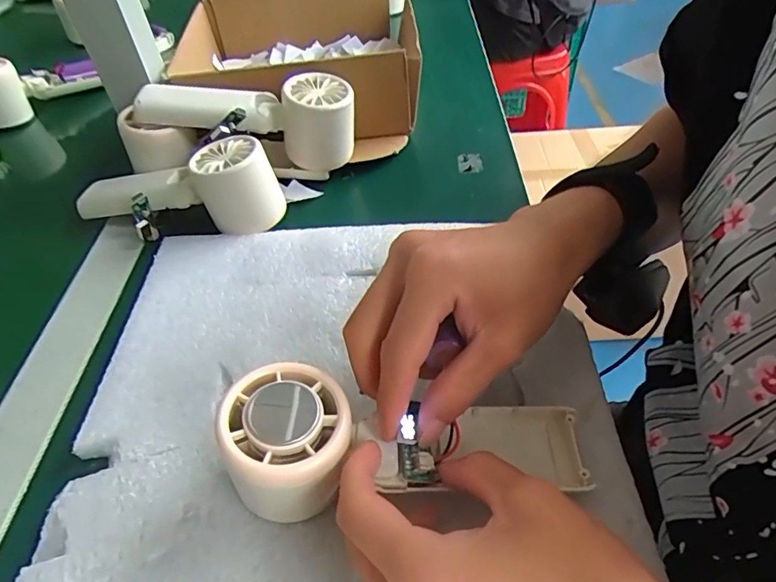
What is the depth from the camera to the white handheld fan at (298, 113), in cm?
40.9
